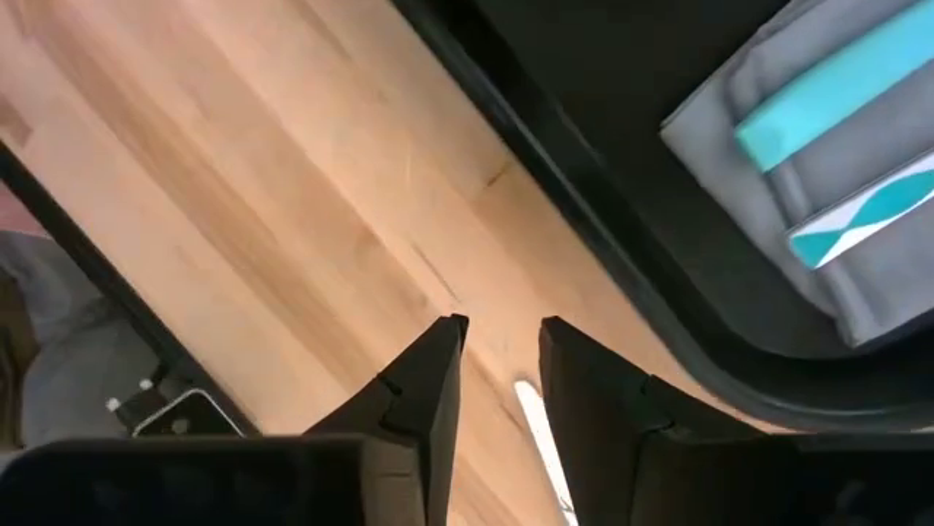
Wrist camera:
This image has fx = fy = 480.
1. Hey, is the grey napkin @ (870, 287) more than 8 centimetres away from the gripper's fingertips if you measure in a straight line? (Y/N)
Y
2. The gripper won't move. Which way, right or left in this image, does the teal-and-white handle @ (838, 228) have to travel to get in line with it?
left
